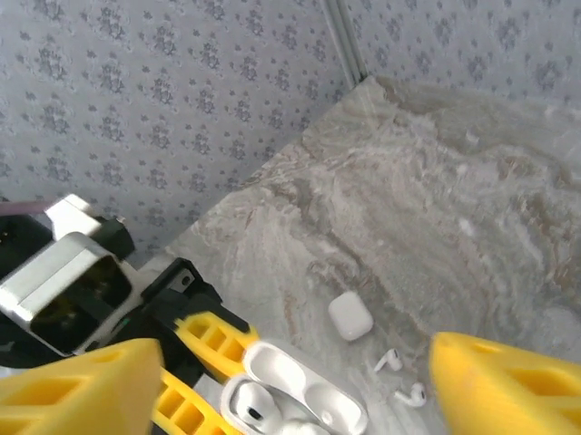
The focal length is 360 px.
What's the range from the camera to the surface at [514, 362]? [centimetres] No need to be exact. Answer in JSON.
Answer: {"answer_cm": 7}
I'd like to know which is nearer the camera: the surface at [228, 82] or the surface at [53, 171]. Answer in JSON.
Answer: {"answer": "surface at [53, 171]"}
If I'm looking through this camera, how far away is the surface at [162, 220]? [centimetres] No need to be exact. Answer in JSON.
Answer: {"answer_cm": 77}
